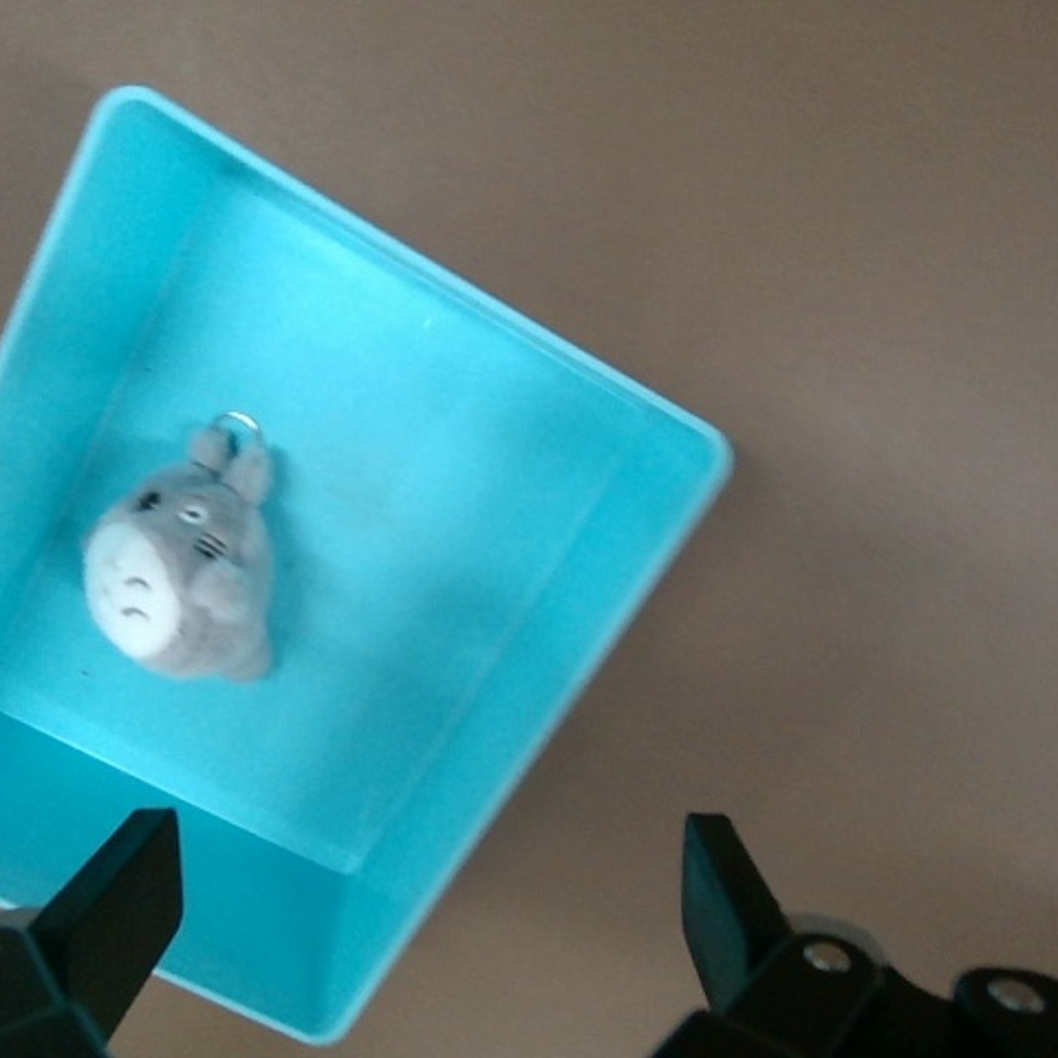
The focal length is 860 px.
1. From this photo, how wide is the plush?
Close to 7.8 centimeters.
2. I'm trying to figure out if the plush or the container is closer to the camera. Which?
The plush sits closer.
